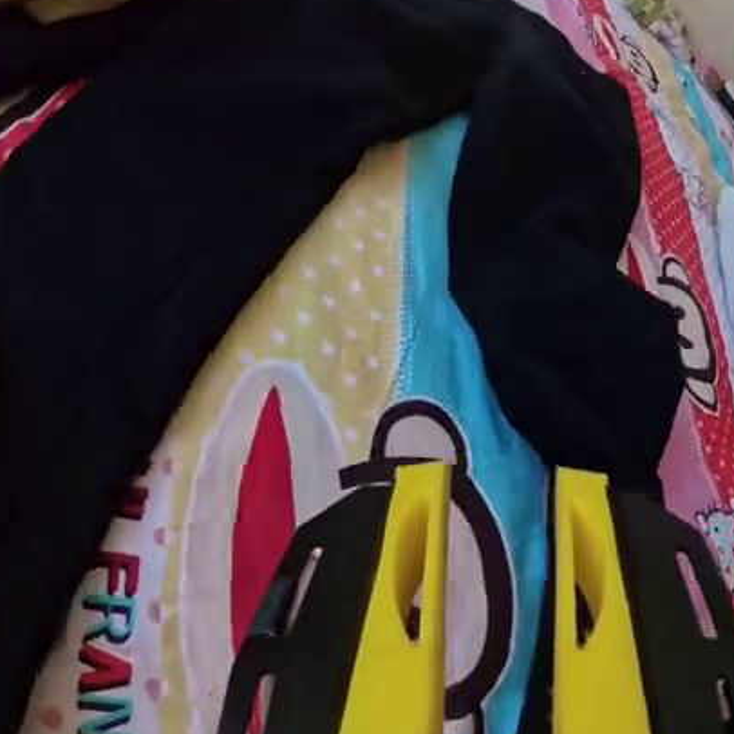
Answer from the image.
| depth order pixel 357,170 vs pixel 208,89 - farther | pixel 357,170 |
| distance camera to pixel 243,498 (m) | 0.235 |
| pixel 727,178-pixel 360,147 closer to camera | pixel 360,147 |
| pixel 716,313 or pixel 73,628 in front | pixel 73,628 |
| real distance pixel 716,313 to pixel 208,89 (m) | 0.625 |
